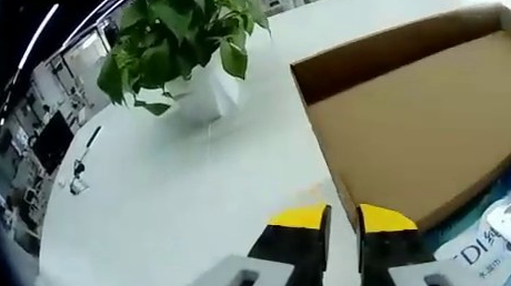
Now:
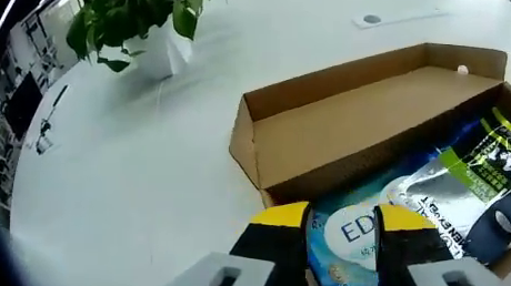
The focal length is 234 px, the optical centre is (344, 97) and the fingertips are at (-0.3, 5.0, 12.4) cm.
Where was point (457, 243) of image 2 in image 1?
out of view
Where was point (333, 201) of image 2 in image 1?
[438, 236]
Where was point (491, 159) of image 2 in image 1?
out of view
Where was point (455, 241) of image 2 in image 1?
out of view
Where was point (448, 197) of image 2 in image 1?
out of view
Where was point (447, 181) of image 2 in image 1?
out of view
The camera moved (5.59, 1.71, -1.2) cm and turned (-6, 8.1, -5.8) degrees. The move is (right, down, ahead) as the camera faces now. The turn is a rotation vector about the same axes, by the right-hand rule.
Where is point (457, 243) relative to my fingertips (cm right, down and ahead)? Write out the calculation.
Same point in image 1: out of view, so can't triangulate
Depth by eye ≈ 15.3 cm
Right of the camera ≈ 9.5 cm
Down from the camera ≈ 12.3 cm
From the fingertips = (right, down, depth) − fingertips = (9.5, 12.3, 15.3) − (-0.3, 5.0, 12.4) = (9.8, 7.3, 2.9) cm
Between the fingers? no
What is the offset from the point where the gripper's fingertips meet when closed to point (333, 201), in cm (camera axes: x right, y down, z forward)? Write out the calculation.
Same point in image 1: (438, 236)
Lens distortion: too large to triangulate
Depth by eye ≈ 20.8 cm
Right of the camera ≈ -1.0 cm
Down from the camera ≈ 9.9 cm
From the fingertips = (right, down, depth) − fingertips = (-1.0, 9.9, 20.8) − (-0.3, 5.0, 12.4) = (-0.7, 4.9, 8.4) cm
Between the fingers? no
